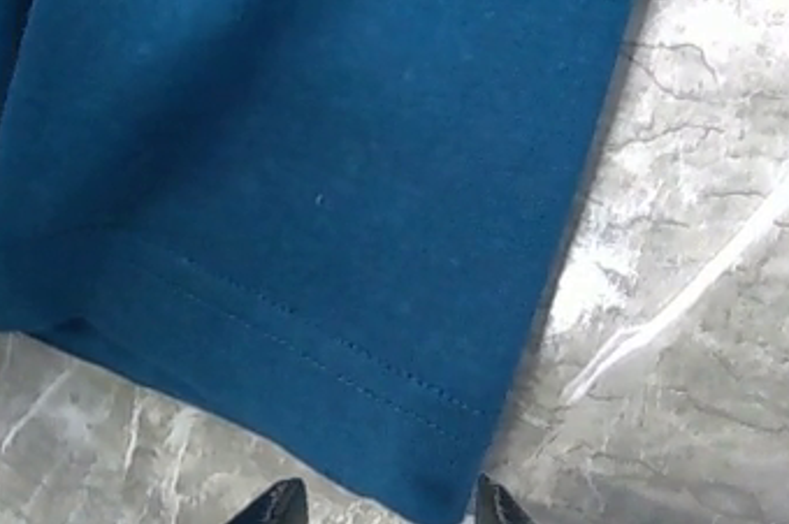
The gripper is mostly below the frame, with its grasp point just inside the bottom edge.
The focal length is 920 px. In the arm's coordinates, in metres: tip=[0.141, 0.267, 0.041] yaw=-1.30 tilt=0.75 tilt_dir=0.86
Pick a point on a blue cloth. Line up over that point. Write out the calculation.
Blue cloth: at (258, 98)
Spot straight below the gripper: (460, 456)
Error right in the image ≈ -0.041 m
Error up in the image ≈ 0.065 m
Image right, in the arm's axes = (cos(yaw), sin(yaw)) = (cos(-1.30), sin(-1.30)) = (0.267, -0.964)
Image up, in the arm's axes = (-sin(yaw), cos(yaw)) = (0.964, 0.267)
Move = error right * image right + error up * image up = -0.041 * (0.267, -0.964) + 0.065 * (0.964, 0.267) = (0.052, 0.057) m
Goal = tip + move = (0.141, 0.267) + (0.052, 0.057) = (0.193, 0.324) m
Distance to move = sqrt(0.052^2 + 0.057^2) = 0.077 m
Already lined up (within 0.02 m)? 0.077 >= 0.02, so no
